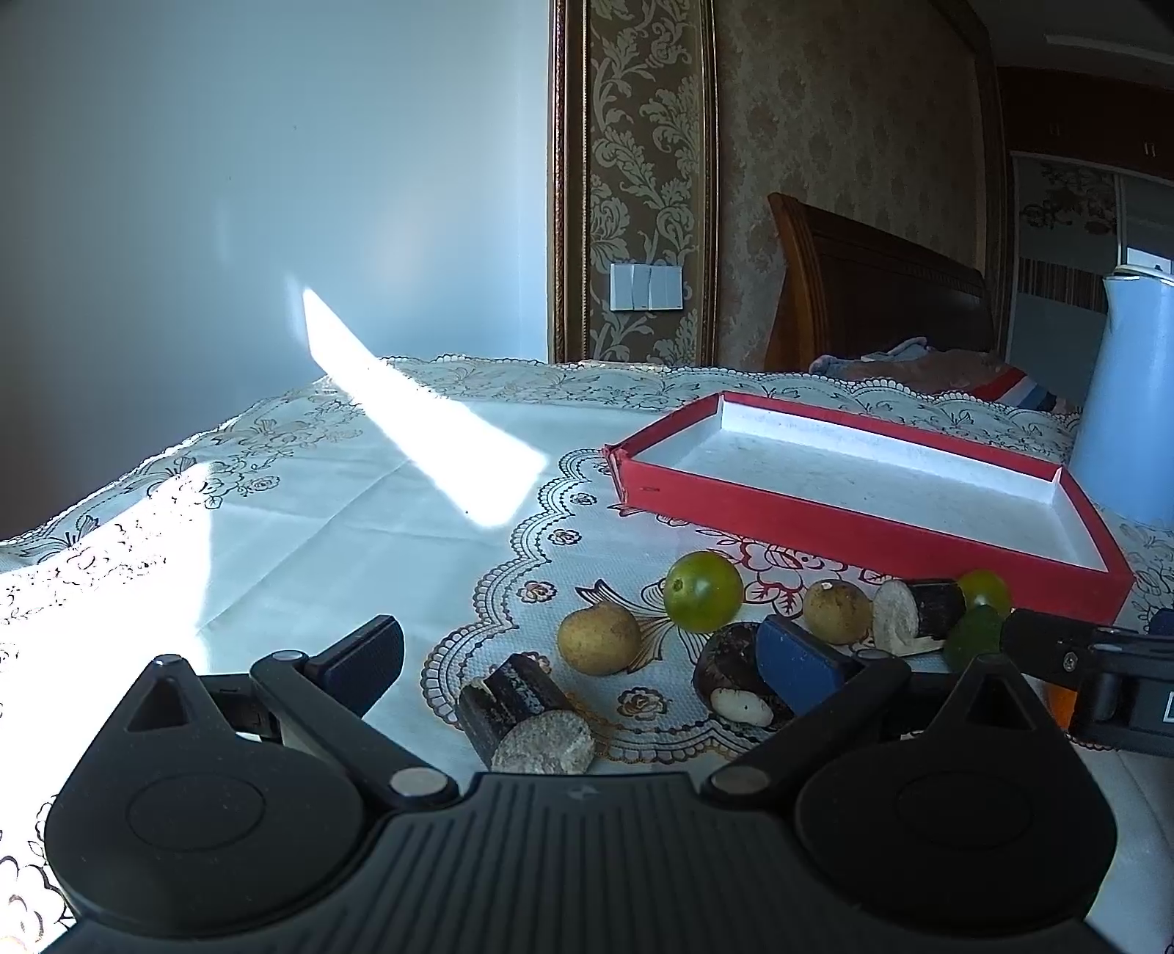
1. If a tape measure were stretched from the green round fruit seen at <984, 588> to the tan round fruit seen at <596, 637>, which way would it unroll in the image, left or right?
left
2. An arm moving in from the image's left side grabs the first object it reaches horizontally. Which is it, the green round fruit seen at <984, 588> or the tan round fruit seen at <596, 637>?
the tan round fruit
